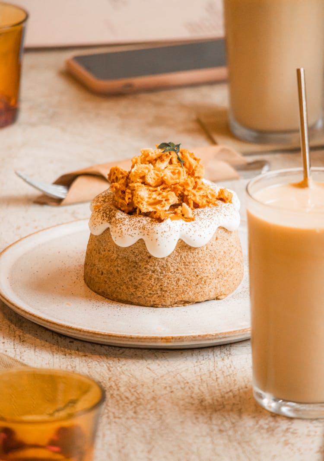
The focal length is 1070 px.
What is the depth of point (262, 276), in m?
0.468
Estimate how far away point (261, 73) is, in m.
0.749
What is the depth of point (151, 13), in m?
1.121
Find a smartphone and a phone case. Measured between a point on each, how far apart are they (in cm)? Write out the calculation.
Smartphone: at (151, 68), depth ~ 94.0 cm
Phone case: at (144, 80), depth ~ 91.6 cm
Gap in the image plane ~ 1.5 cm
Depth gap = 94.0 - 91.6 = 2.4 cm
Total distance = sqrt(gap in the image plane**2 + depth gap**2) = sqrt(1.5**2 + 2.4**2) = 2.8 cm
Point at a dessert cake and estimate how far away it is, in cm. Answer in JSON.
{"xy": [163, 233], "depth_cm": 53.5}
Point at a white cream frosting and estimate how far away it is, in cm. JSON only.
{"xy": [163, 229], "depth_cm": 53.5}
